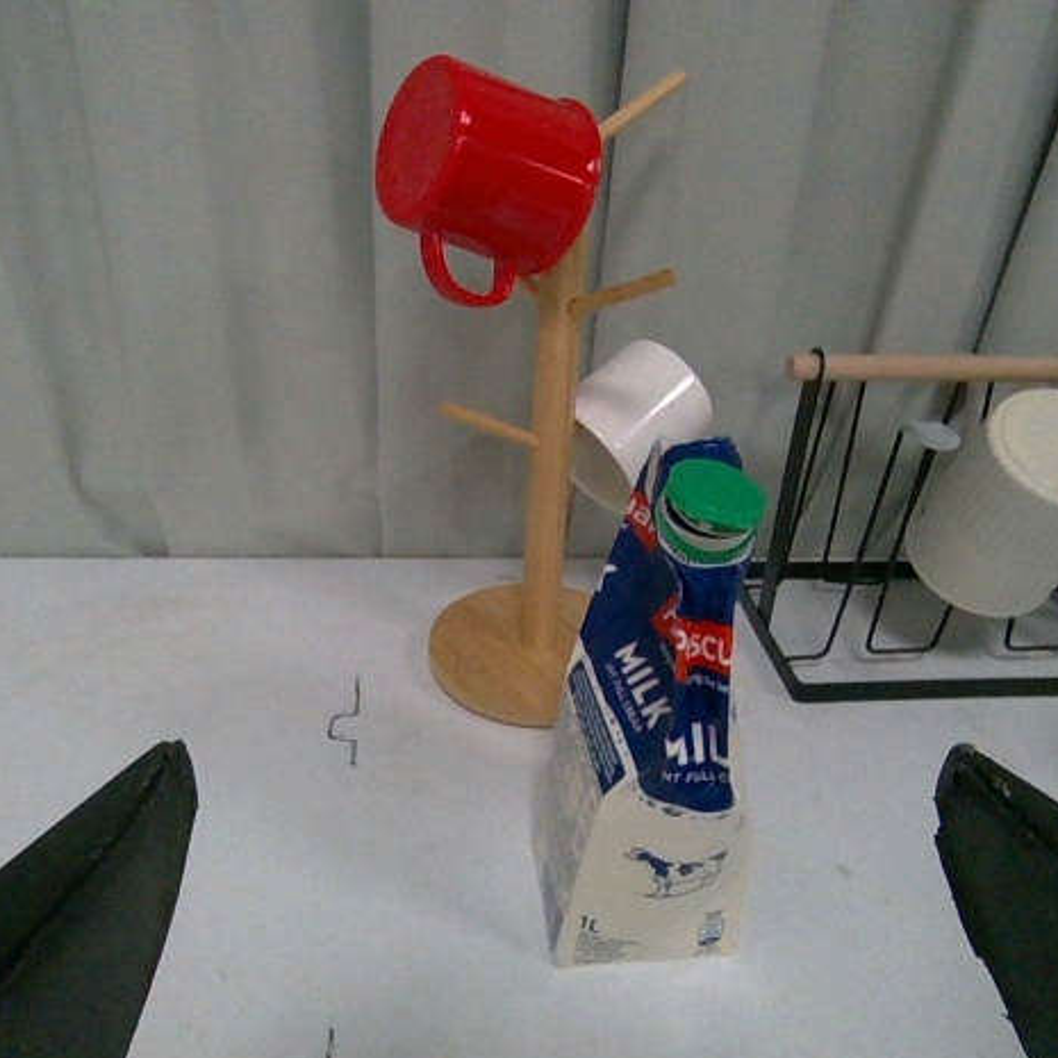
Prompt: I'm about to grab the cup located at x=490, y=164. How wide is it?
Response: Close to 91mm.

